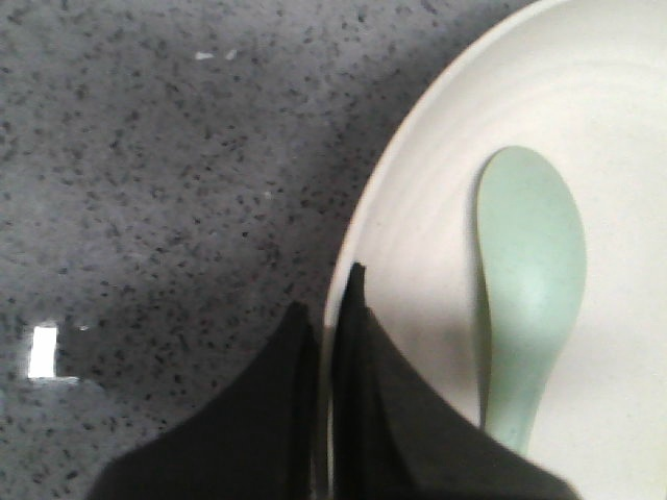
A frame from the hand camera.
<question>The point at (356, 344) and the point at (420, 253): distance in metres? A rough figure will do.</question>
<answer>0.06 m.</answer>
<question>please estimate depth for the point at (420, 253)
In metres, please. A rough figure will do.</question>
<answer>0.16 m.</answer>
<question>The point at (41, 393) or the point at (356, 344): which one is farther away from the camera?</question>
<answer>The point at (41, 393).</answer>
<question>Guess how far the point at (525, 176) is from the lens. In metres, please. A rough figure will do.</question>
<answer>0.17 m.</answer>
